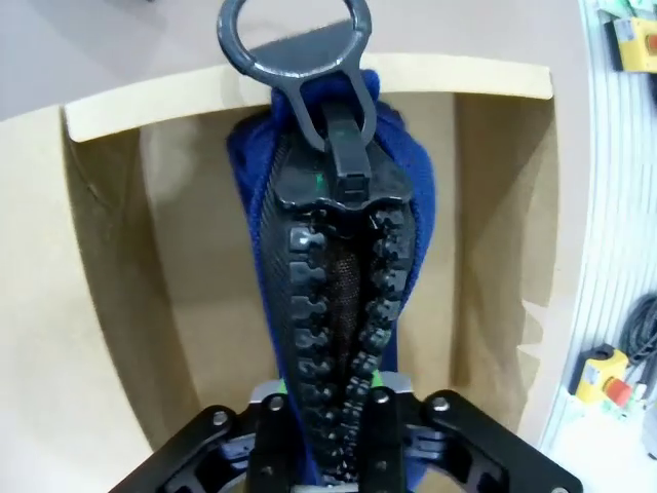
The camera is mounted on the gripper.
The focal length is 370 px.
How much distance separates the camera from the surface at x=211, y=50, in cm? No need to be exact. approx. 17 cm
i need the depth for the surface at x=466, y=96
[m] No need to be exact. approx. 0.19 m
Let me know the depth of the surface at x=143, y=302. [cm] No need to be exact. approx. 16 cm
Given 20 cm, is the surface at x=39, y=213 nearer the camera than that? yes
